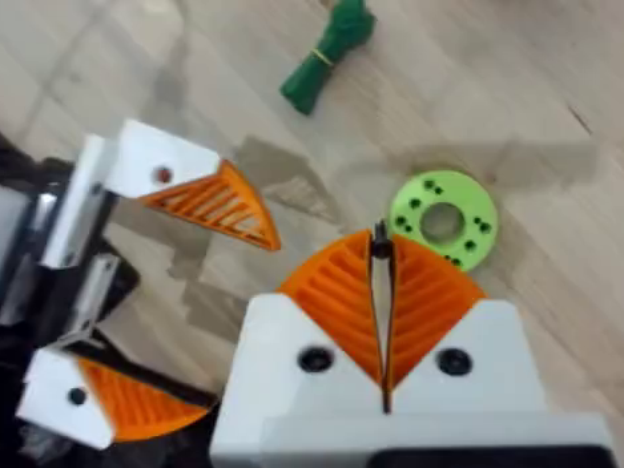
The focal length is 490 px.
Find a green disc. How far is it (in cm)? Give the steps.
Location: (443, 198)
Edges: (400, 189), (494, 238)
Apparent span = √((494 - 400)² + (238 - 189)²) = 106 px
True span ≈ 8.7 cm
Distance = focal length · true span / apparent span = 490 · 8.7 / 106 = 40.2 cm
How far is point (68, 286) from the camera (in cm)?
26.7
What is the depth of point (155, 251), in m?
0.45
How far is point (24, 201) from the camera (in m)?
0.25
